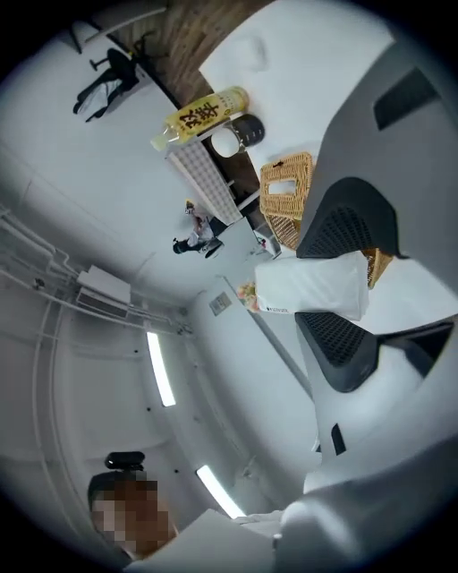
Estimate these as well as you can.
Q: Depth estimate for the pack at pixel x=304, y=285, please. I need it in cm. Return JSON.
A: {"estimate_cm": 10}
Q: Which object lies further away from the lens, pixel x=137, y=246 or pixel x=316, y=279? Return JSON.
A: {"estimate": "pixel x=137, y=246"}
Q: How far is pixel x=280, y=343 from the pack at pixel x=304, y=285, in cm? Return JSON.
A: {"estimate_cm": 267}
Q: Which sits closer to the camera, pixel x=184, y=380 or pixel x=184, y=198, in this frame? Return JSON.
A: {"estimate": "pixel x=184, y=198"}
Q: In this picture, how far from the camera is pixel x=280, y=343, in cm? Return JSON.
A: {"estimate_cm": 237}
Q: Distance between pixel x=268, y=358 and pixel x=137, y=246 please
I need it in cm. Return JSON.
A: {"estimate_cm": 317}
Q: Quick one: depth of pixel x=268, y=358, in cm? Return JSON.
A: {"estimate_cm": 231}
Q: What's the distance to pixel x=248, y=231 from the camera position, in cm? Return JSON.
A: {"estimate_cm": 307}
